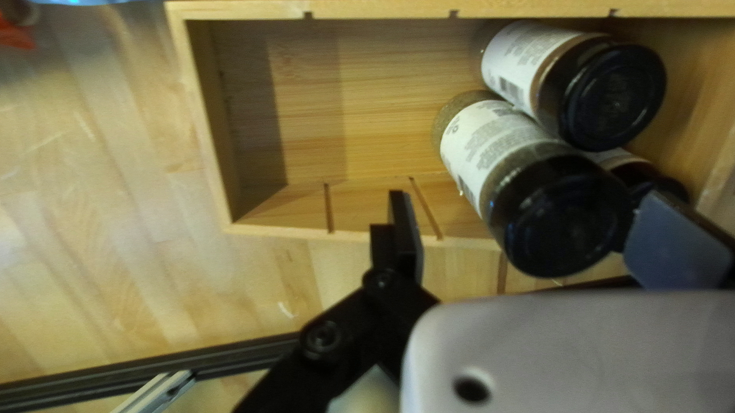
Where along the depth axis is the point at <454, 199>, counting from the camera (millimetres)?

261 millimetres.

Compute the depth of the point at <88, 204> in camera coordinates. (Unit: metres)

0.280 metres.

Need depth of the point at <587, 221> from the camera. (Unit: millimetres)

172 millimetres.

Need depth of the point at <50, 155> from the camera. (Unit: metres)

0.258 metres.

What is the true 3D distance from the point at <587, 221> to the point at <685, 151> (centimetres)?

9.1 centimetres.

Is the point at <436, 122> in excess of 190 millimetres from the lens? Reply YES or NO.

YES.

